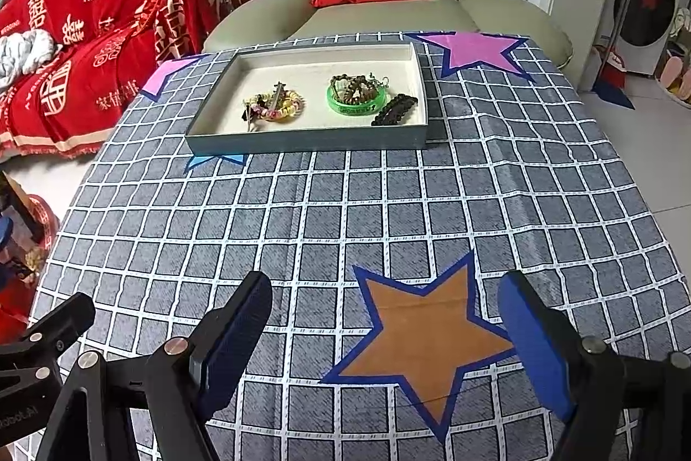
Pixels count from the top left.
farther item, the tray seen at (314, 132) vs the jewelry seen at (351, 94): The jewelry.
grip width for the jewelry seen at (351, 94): 7.7 cm.
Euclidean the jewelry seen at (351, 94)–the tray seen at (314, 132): 9.4 cm.
